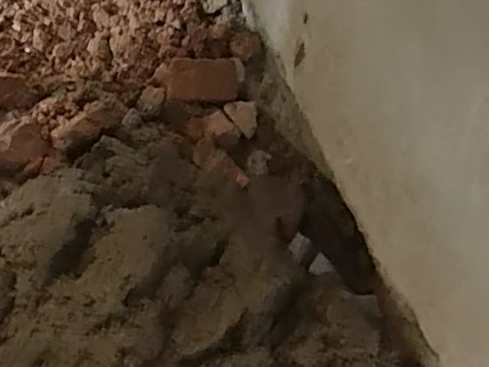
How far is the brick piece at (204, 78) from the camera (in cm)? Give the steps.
Endpoints: (165, 81), (243, 81)
Real size: about 7.7 cm
Size in pixels = 243 - 165 = 78 px
Focal length: about 570 px
Distance from the camera = focal length * real size / size in pixels = 570 * 7.7 / 78 = 56.3 cm
